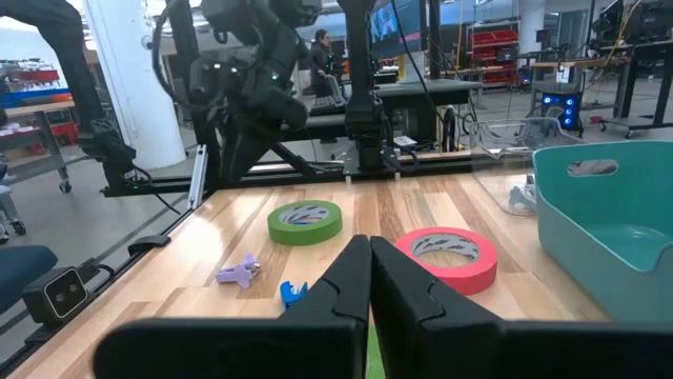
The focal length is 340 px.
**Question:** If the robot's other arm moved the pink tape roll at column 470, row 278 into line with this gripper, toward which side of the image would it move it?
**Answer:** left

**Question:** From the green tape roll at column 305, row 222 to the pink tape roll at column 470, row 278: what is the 3D move in camera-relative left/right, up/down and forward/back? Report lengths in m. A rough figure will do.
**Answer:** right 0.19 m / down 0.04 m / back 0.16 m

